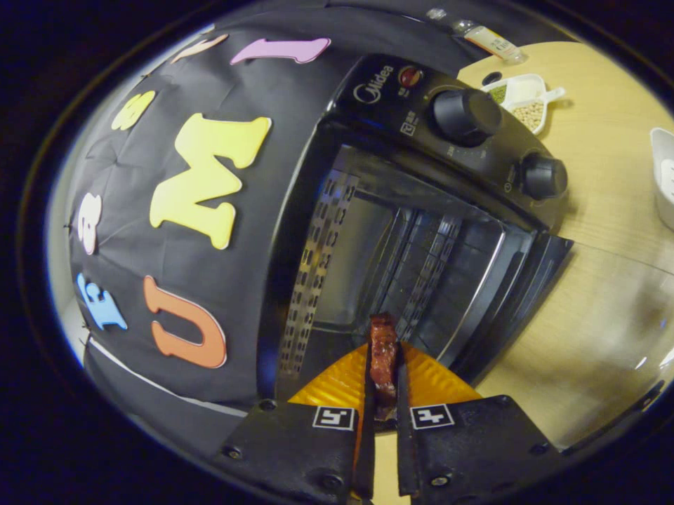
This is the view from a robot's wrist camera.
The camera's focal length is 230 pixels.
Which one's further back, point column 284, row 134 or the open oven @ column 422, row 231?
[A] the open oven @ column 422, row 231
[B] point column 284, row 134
B
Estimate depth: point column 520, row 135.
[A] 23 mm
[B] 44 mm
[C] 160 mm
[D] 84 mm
D
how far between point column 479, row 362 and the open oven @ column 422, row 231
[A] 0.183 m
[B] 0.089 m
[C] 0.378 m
A
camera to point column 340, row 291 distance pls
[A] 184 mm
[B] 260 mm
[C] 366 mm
C
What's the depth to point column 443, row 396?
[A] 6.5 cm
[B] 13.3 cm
A
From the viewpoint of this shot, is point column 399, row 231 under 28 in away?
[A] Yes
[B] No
A
